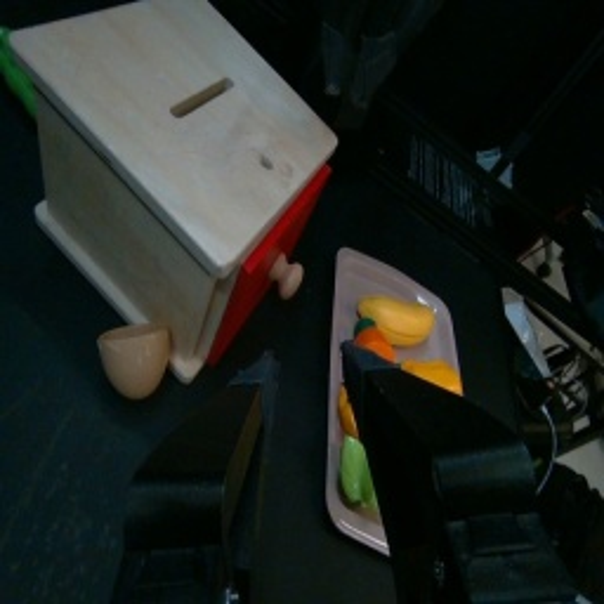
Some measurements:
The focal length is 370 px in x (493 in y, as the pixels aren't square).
Depth estimate for the spot at pixel (x=57, y=230), please.
Answer:
27.8 centimeters
Quick one: depth of the spot at pixel (x=93, y=267)?
Answer:
27.9 centimeters
Work out how far the spot at pixel (x=57, y=230) is from the spot at pixel (x=93, y=267).
Answer:
3.4 centimeters
